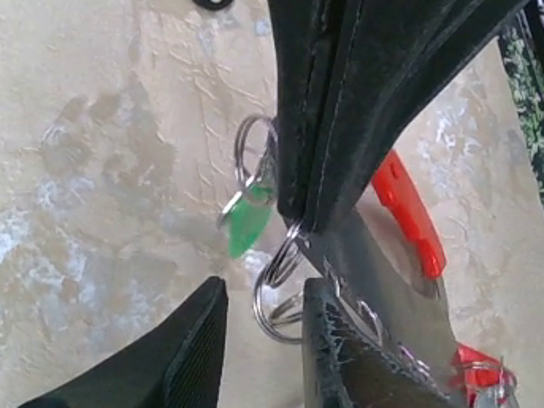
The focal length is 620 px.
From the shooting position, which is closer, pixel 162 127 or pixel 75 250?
pixel 75 250

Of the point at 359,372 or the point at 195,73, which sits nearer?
the point at 359,372

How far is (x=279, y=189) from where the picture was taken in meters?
0.130

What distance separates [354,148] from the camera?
11.2 centimetres

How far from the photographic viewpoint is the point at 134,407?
7.4cm

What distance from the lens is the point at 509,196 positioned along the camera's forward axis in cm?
28.5

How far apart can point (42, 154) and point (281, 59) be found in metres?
0.160

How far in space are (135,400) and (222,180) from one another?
18.0 cm

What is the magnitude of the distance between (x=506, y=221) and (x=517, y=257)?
1.7 centimetres

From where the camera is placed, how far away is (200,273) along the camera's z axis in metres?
0.241

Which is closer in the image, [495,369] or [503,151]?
[495,369]

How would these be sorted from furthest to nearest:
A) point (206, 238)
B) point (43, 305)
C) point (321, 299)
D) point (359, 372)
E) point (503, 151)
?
point (503, 151), point (206, 238), point (43, 305), point (321, 299), point (359, 372)

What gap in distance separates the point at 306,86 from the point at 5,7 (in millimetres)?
193

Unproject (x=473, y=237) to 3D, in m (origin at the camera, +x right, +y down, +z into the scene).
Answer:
(0.091, 0.015, 0.275)

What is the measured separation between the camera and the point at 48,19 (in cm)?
25.4

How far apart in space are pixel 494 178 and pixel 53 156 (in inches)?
7.63

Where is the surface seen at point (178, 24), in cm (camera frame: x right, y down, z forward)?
(-4.0, -7.8, 26.8)

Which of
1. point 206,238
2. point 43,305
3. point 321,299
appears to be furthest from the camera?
point 206,238

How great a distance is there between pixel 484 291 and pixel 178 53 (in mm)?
168

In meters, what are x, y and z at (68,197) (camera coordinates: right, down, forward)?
(-0.077, -0.002, 0.237)

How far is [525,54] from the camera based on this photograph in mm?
322

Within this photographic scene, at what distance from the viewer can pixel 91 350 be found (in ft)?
0.736

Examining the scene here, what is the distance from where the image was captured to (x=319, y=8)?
3.75 inches
